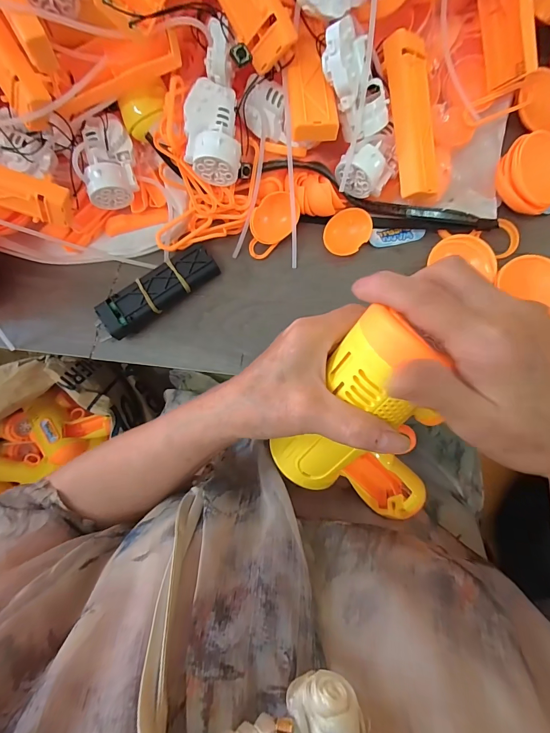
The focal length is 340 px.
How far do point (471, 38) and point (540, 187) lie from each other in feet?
0.437

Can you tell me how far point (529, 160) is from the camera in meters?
0.262

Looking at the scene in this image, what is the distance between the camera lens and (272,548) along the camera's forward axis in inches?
7.28

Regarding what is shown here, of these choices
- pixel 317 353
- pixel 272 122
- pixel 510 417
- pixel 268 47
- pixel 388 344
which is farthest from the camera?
pixel 272 122

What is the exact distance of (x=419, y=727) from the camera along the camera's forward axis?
0.134m

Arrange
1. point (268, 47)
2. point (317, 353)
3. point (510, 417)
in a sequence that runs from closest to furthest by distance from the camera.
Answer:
point (510, 417) → point (317, 353) → point (268, 47)

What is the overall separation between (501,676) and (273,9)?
0.388 meters

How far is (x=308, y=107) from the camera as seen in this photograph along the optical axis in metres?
0.239

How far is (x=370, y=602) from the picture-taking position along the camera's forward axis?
17.5cm

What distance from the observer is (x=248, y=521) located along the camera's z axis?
0.682 feet

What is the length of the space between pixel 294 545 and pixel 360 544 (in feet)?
0.142

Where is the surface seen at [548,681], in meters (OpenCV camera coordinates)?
(0.134, 0.154, 0.166)

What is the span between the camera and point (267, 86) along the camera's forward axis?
10.48 inches

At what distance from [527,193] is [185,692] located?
1.237 ft

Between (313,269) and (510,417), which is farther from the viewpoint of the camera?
(313,269)

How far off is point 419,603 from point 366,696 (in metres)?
0.049

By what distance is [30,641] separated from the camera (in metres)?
0.157

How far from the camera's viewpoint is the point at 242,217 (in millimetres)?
298

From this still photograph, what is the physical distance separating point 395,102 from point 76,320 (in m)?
0.323

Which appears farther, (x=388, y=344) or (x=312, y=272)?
(x=312, y=272)

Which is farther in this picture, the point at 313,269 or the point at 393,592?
the point at 313,269

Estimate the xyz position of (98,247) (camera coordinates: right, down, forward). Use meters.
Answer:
(-0.165, -0.112, 0.319)

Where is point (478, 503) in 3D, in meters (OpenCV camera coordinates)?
(0.252, 0.170, 0.422)
